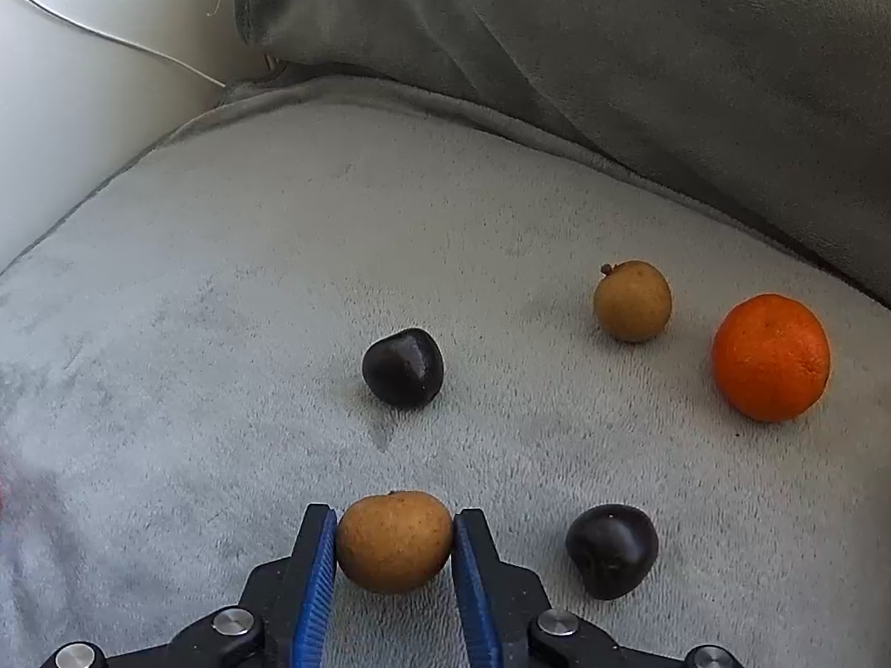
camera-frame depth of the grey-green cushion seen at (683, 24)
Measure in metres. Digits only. 0.141
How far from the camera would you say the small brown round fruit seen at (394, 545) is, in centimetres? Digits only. 11.5
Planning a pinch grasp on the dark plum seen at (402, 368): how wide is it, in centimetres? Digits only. 2.4
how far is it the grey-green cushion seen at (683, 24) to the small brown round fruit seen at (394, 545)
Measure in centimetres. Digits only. 21.0
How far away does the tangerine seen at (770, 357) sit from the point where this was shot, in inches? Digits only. 4.8
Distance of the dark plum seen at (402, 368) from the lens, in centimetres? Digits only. 15.6
